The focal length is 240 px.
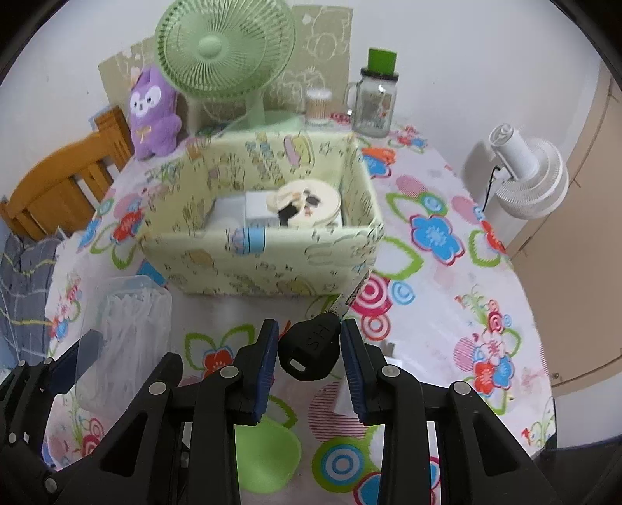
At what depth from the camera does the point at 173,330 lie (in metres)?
0.217

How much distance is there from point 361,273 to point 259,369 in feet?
0.450

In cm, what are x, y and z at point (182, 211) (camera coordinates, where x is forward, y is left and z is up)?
(22.3, 13.3, 5.8)

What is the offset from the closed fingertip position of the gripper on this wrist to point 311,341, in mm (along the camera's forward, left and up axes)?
(-17, 0, 0)

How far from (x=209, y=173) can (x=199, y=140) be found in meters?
0.261

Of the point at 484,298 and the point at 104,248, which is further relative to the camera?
the point at 104,248

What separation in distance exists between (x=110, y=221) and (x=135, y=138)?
21.0 centimetres

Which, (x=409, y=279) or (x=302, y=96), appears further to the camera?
(x=302, y=96)

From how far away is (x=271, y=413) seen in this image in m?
0.178

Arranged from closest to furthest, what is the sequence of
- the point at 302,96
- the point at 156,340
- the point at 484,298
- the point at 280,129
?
1. the point at 156,340
2. the point at 484,298
3. the point at 280,129
4. the point at 302,96

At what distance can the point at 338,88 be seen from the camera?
444mm

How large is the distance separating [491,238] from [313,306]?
0.287 meters

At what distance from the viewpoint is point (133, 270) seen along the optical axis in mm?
257

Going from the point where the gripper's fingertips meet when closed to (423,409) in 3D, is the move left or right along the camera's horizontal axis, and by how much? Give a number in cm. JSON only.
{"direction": "right", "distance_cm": 3.2}

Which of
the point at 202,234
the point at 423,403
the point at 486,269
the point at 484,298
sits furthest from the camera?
the point at 486,269

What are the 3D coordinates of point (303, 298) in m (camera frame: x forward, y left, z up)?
(0.238, 0.006, -0.032)

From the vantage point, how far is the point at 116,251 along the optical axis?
27.6cm

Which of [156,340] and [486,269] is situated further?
[486,269]

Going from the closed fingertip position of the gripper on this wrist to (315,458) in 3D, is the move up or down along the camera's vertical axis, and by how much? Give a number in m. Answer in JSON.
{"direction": "down", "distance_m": 0.127}

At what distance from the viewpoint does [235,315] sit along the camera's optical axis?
22.8 centimetres

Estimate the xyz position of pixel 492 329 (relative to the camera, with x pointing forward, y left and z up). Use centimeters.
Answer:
(21.0, -21.1, -7.4)

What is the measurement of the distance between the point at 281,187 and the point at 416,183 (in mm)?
219

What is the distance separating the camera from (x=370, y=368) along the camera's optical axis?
7.9cm

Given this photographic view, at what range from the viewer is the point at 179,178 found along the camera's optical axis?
21.5 cm

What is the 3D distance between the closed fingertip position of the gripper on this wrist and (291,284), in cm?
8.5

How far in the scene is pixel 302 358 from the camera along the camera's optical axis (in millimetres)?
108

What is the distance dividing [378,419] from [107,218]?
0.488 metres
